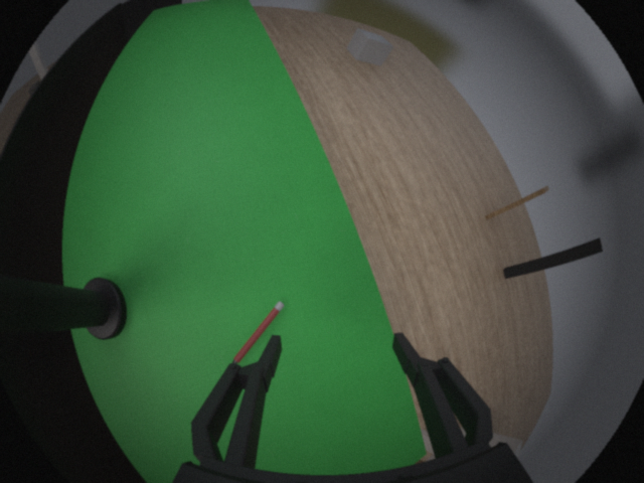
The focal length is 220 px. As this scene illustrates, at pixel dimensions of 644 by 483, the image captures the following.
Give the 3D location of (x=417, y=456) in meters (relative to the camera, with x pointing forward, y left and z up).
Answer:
(0.270, -0.204, -0.461)

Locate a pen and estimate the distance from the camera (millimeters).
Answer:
(258,332), 260 millimeters

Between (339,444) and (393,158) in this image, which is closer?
(339,444)

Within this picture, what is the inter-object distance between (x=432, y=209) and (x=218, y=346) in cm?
172.4

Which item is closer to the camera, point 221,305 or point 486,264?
point 221,305

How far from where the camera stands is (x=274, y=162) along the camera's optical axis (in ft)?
1.145

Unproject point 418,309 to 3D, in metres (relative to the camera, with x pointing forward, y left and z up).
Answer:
(1.277, -0.626, -0.443)

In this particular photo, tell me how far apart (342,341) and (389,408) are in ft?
0.550

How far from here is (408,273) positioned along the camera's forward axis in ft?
4.345

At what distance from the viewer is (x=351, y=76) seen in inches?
71.80

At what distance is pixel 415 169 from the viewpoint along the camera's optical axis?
164.9 cm

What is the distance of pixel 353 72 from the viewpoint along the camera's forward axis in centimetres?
187.0

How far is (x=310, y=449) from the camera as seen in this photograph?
0.760 feet

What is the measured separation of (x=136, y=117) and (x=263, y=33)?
1.726ft

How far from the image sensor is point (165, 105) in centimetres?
30.8

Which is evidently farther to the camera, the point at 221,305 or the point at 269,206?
the point at 269,206

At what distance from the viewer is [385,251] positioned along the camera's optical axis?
1312 mm

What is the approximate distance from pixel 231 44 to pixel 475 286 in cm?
219.2
